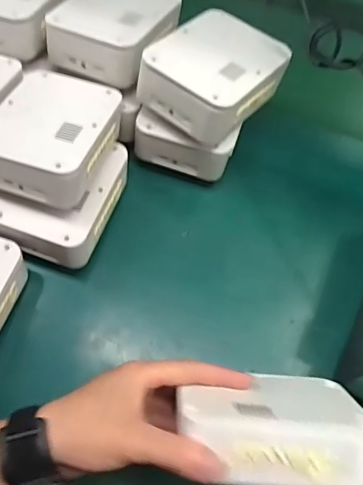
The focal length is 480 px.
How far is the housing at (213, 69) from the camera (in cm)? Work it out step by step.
Edge pixels: (158, 40), (260, 108)
Physical span ~ 11.5 cm
Span in the image = sqrt((260 - 158)**2 + (108 - 40)**2) = 123 px
Distance = focal length * physical span / span in the image = 480 * 11.5 / 123 = 44.9 cm
